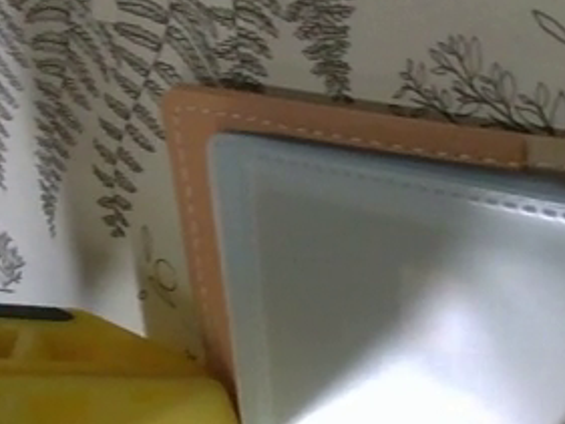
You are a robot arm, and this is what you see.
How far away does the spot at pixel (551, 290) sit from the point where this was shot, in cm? About 8.4 cm
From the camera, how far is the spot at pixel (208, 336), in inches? About 5.5 in
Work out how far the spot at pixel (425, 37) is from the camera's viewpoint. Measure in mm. About 94 mm
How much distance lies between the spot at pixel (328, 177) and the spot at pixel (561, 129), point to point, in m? About 0.031 m
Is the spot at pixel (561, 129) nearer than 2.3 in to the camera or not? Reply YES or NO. NO
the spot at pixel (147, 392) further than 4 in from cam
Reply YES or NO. YES
